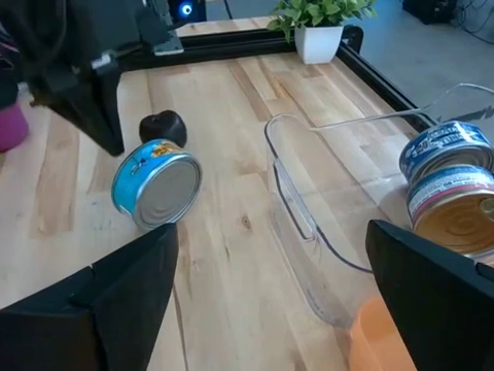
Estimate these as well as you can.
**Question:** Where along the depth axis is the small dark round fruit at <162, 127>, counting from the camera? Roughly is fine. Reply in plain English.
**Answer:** Roughly 15 inches from the viewpoint.

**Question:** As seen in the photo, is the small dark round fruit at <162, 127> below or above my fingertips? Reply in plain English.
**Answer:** In the photo, the small dark round fruit at <162, 127> is above the fingertips.

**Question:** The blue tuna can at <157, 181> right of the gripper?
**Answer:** no

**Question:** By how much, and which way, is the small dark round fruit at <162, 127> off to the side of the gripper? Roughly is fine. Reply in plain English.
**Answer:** From here, 4 inches left.

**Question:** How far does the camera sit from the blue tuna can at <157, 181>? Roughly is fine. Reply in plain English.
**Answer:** Close to 11 inches.

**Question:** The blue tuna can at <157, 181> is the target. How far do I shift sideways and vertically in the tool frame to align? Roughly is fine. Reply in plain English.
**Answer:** You'd move 4 inches left and 2 inches down.

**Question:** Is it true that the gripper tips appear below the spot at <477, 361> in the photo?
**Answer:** No.

